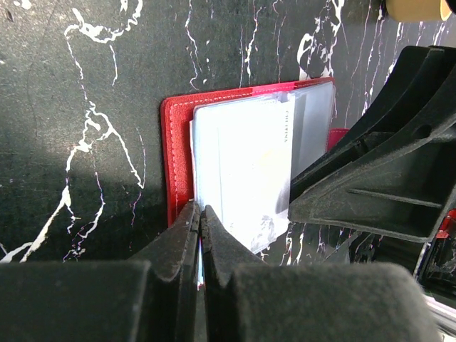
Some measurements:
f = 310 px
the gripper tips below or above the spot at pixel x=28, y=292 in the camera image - Above
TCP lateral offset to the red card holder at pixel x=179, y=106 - Left: 0.3 inches
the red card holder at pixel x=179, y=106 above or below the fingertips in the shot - Above
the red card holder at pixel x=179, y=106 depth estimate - 5.1 inches
